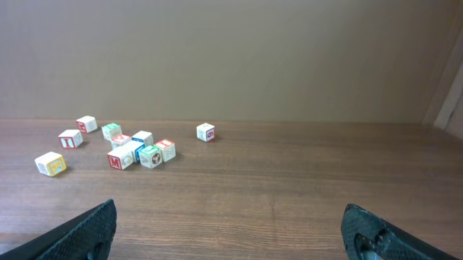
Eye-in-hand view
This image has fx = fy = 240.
object width the green-sided wooden cube at x=150, y=152	39 mm
the red drawing at x=114, y=161 camera range	428 mm
